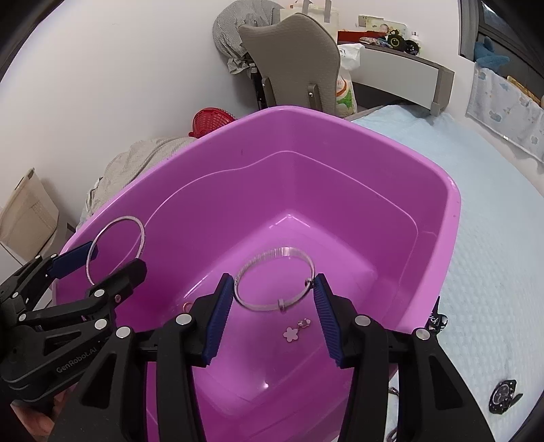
Where in the image do you see the pale flower-shaped charm, and how far from the camera (in millimeters)? (291,334), 247 millimetres
Looking at this photo, what's the depth of the spot at pixel (339,166)? Roughly is fine. It's about 241 millimetres away.
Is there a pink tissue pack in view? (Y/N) N
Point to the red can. I don't see a red can.
